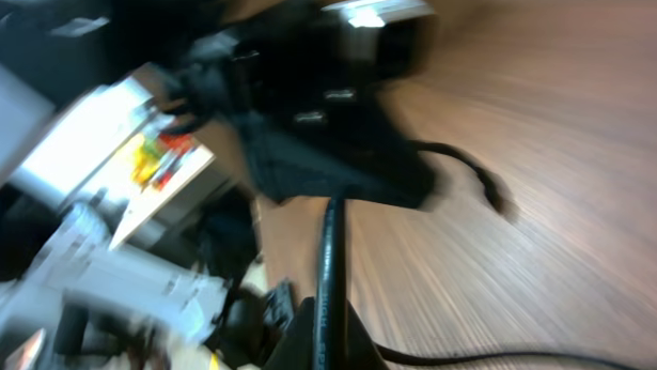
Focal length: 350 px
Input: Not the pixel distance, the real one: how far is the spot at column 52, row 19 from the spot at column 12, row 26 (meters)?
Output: 0.023 m
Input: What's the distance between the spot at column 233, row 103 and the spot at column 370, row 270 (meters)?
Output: 0.430 m
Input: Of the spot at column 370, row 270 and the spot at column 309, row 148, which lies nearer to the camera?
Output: the spot at column 309, row 148
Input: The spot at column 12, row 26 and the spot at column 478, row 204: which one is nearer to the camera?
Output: the spot at column 12, row 26
